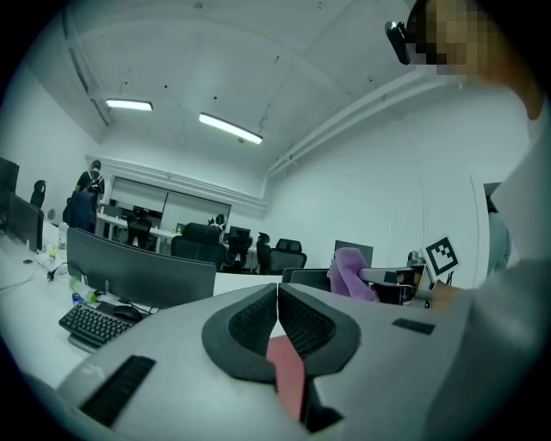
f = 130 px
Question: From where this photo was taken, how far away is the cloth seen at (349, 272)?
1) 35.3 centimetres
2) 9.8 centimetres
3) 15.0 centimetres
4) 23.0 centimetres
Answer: 4

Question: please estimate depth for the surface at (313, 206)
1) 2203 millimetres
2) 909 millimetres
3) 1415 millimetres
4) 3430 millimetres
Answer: 1

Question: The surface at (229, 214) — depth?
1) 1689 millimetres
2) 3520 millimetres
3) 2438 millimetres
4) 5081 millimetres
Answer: 2

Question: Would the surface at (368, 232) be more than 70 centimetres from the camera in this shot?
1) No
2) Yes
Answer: 2

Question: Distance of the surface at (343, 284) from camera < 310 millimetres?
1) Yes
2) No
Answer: 1

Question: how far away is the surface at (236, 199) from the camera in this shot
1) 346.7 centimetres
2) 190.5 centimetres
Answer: 1

